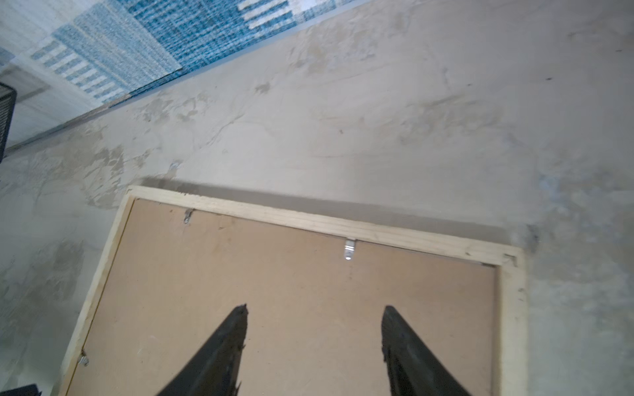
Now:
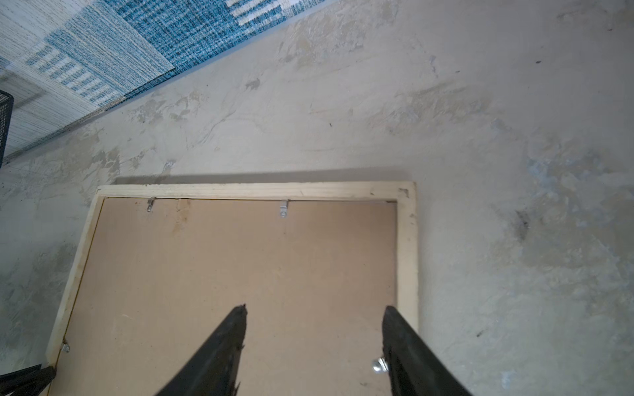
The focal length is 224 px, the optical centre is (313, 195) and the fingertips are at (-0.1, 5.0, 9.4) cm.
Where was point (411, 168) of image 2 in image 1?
[423, 178]
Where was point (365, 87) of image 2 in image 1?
[377, 96]
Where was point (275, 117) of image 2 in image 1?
[285, 122]
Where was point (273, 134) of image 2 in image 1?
[282, 139]
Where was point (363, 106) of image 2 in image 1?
[374, 115]
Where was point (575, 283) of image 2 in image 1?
[585, 298]
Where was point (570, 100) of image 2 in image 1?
[581, 118]
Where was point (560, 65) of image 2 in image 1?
[570, 84]
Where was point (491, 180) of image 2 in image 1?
[502, 192]
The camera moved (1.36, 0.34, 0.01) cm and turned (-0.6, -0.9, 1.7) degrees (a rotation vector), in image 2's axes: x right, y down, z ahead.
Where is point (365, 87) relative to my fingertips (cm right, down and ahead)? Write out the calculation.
Same point in image 1: (377, 96)
Lens distortion: small
Corrected for the turn = (377, 96) rotated by (0.6, 0.9, -1.7) degrees = (378, 91)
Shift in x = 378 - 365 = 13 px
Pixels from centre = 378 - 313 = 65 px
Depth = (focal length × move right - pixels from centre × move ahead) / shift = (224 × 1.36 - 65 × 0.01) / 13 = (304.64 - 0.65) / 13 = 303.99 / 13 = 23.4 cm
Right of the camera ≈ 5.5 cm
Down from the camera ≈ -10.6 cm
Offset = (right, down, depth) - fingertips = (5.5, -10.6, 23.4) - (-0.1, 5.0, 9.4) = (5.6, -15.6, 14.0) cm
Is that point where the fingertips would close? no
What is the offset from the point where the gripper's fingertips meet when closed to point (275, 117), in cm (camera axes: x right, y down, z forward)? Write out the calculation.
Same point in image 1: (285, 122)
Lens distortion: small
Corrected for the turn = (285, 122) rotated by (0.6, 0.9, -1.7) degrees = (286, 120)
Shift in x = 286 - 275 = 11 px
Pixels from centre = 286 - 313 = -27 px
Depth = (focal length × move right - pixels from centre × move ahead) / shift = (224 × 1.36 - (-27) × 0.01) / 11 = (304.64 - (-0.27)) / 11 = 304.91 / 11 = 27.7 cm
Right of the camera ≈ -4.8 cm
Down from the camera ≈ -9.0 cm
Offset = (right, down, depth) - fingertips = (-4.8, -9.0, 27.7) - (-0.1, 5.0, 9.4) = (-4.7, -14.0, 18.3) cm
Is that point where the fingertips would close? no
